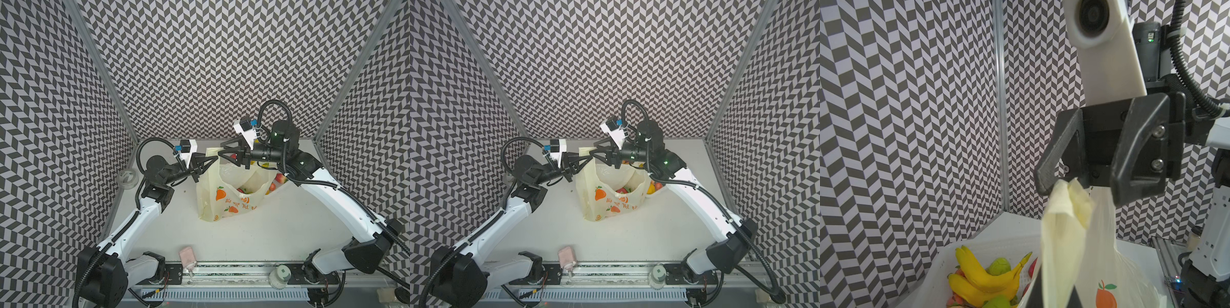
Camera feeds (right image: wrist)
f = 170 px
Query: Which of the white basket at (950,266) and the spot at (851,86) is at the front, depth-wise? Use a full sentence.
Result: Looking at the white basket at (950,266) and the spot at (851,86), the camera sits closer to the spot at (851,86).
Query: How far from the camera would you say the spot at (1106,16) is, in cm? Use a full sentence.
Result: The camera sees the spot at (1106,16) at a depth of 10.9 cm.
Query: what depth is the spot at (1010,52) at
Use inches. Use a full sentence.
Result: From where the picture was taken, the spot at (1010,52) is about 30.6 in away.
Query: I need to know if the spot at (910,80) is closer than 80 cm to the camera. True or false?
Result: true
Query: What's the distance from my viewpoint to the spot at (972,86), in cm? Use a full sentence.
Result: Seen from the camera, the spot at (972,86) lies at a depth of 68.9 cm.
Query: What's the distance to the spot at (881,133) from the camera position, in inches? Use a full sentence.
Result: Measured from the camera, the spot at (881,133) is 18.2 in away.
